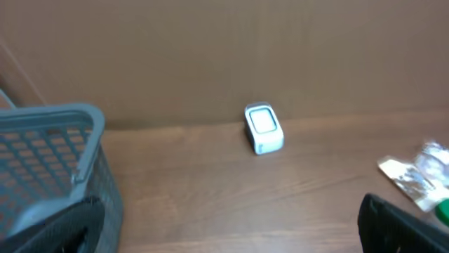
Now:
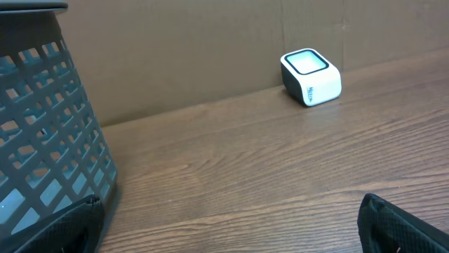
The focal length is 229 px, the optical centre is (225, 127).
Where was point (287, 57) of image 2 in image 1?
[250, 113]
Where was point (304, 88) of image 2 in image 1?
[256, 144]
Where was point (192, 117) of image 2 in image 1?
[171, 141]
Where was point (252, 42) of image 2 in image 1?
[227, 91]
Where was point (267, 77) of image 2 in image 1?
[234, 114]
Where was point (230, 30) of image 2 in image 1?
[211, 81]
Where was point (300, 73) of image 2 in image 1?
[257, 131]
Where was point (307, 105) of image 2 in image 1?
[257, 154]
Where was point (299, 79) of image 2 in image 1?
[254, 137]
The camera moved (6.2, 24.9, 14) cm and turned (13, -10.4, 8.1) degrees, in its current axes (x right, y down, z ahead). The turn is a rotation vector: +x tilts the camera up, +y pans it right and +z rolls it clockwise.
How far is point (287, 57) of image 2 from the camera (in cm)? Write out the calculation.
Match in image 1: (250, 113)
Lens distortion: small
With the camera's turn undone = (250, 113) rotated by (-13, 10.4, -8.1) degrees = (295, 159)
Shift in y = 159 - 57 = 102 px
Pixels from centre = 159 - 127 = 32 px
Depth = (focal length * move down - pixels from centre * move ahead) / shift = (229 * 24.9 - 32 * 14) / 102 = (5702.1 - 448) / 102 = 5254.1 / 102 = 51.5 cm
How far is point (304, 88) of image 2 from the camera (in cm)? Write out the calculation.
Match in image 1: (256, 144)
Lens distortion: small
With the camera's turn undone = (256, 144) rotated by (-13, 10.4, -8.1) degrees = (308, 192)
Shift in y = 192 - 88 = 104 px
Pixels from centre = 192 - 127 = 65 px
Depth = (focal length * move down - pixels from centre * move ahead) / shift = (229 * 24.9 - 65 * 14) / 104 = (5702.1 - 910) / 104 = 4792.1 / 104 = 46.1 cm
